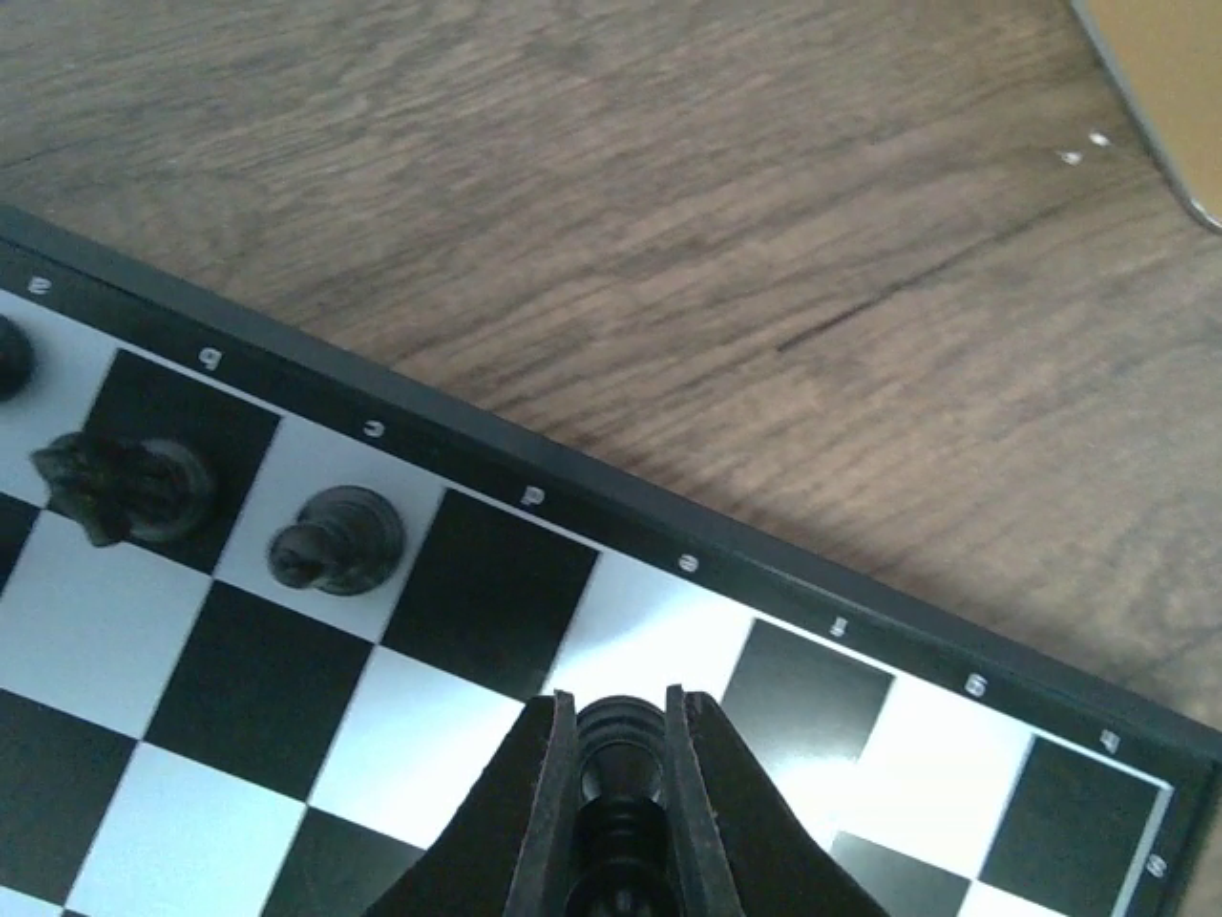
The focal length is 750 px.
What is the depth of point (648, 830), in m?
0.087
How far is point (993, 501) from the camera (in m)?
0.166
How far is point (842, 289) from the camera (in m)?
0.163
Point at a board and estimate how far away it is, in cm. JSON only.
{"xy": [235, 744], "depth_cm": 13.4}
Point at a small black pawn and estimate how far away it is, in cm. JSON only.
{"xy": [340, 549], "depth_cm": 11.3}
